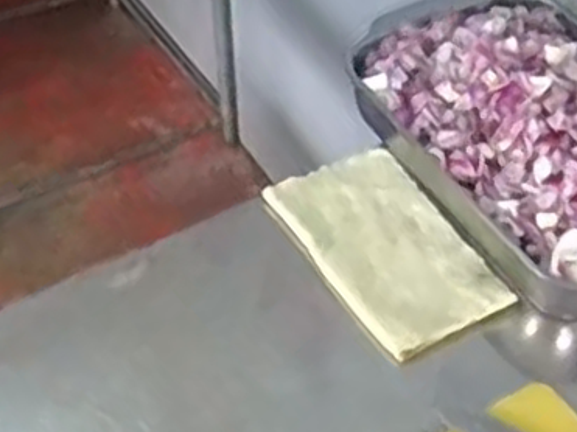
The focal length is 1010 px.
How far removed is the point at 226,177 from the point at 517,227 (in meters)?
1.253

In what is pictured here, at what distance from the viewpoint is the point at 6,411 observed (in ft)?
2.771

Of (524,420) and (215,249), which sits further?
(215,249)

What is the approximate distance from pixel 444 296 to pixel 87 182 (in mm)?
1250

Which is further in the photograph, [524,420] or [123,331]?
[123,331]

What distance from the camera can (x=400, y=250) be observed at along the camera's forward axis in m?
0.942

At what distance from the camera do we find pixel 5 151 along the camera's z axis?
2.142 m

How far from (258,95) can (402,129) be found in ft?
3.362

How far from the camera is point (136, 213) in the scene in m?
2.009

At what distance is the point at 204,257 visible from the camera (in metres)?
0.953

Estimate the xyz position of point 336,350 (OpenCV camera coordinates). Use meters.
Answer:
(0.042, 0.117, 0.877)

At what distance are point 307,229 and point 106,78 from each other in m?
1.314

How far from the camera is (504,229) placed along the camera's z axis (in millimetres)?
885

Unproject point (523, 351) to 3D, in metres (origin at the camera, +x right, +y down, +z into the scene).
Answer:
(0.225, 0.131, 0.946)

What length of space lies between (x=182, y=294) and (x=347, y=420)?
7.78 inches

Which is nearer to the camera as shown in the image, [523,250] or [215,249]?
[523,250]

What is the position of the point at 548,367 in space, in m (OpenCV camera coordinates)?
(0.248, 0.145, 0.942)

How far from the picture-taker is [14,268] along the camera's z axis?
190.3 centimetres

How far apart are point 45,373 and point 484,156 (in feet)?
1.421

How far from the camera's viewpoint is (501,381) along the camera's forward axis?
90.3cm

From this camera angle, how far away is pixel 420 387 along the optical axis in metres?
0.833
